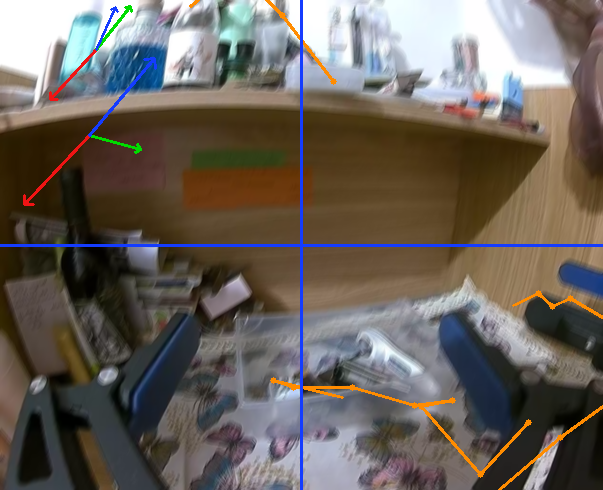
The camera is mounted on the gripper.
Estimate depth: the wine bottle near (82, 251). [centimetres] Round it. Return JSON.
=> {"answer_cm": 25}
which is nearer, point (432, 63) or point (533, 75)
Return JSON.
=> {"answer": "point (533, 75)"}
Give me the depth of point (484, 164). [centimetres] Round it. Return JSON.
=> {"answer_cm": 46}
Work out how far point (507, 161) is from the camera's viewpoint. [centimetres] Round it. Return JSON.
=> {"answer_cm": 40}
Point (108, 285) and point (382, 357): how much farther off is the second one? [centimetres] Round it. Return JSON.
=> {"answer_cm": 11}
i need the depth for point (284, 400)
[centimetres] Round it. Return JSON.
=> {"answer_cm": 25}
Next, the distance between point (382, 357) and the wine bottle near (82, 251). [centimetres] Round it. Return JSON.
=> {"answer_cm": 40}
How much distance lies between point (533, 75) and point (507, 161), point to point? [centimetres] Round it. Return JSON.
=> {"answer_cm": 18}
